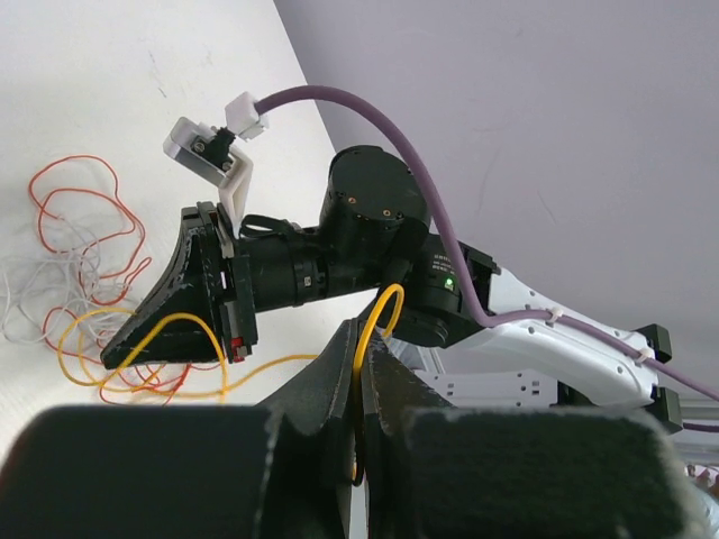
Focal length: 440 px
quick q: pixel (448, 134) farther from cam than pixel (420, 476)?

Yes

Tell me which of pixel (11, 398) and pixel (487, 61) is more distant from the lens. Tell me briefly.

Between pixel (11, 398) and pixel (487, 61), the greater distance from the camera belongs to pixel (487, 61).

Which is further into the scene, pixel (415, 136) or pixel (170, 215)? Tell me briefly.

From the camera's viewpoint, the farther of pixel (415, 136) and pixel (170, 215) is pixel (415, 136).

